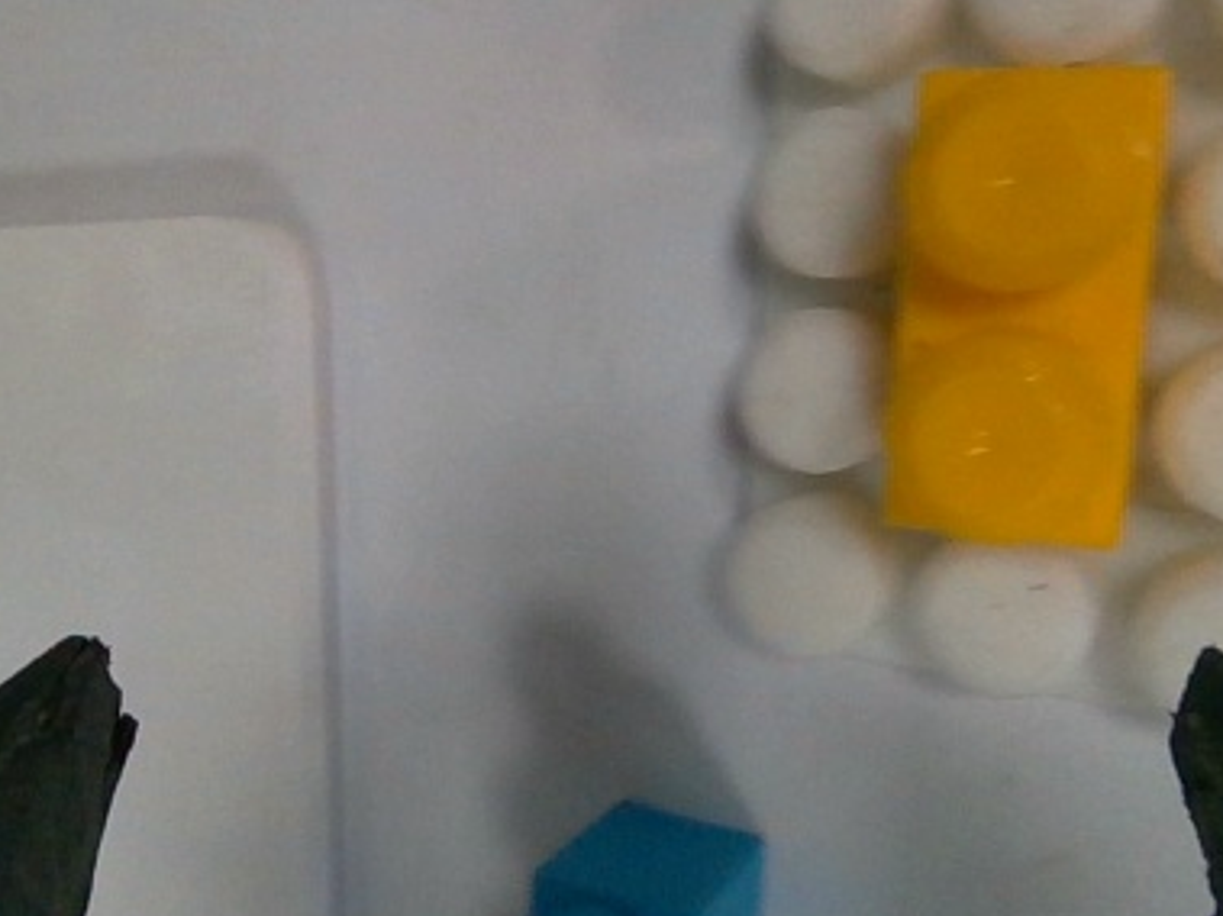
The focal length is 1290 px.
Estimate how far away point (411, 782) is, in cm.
32.8
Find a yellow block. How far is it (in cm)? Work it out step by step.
Pixel: (1034, 179)
Edges: (900, 291), (1144, 310)
Span in the image = sqrt((1144 - 900)^2 + (310 - 291)^2) = 245 px
True span ≈ 3.7 cm
Depth = focal length * true span / span in the image = 1290 * 3.7 / 245 = 19.5 cm
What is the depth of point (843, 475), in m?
0.250
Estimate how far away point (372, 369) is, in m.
0.326
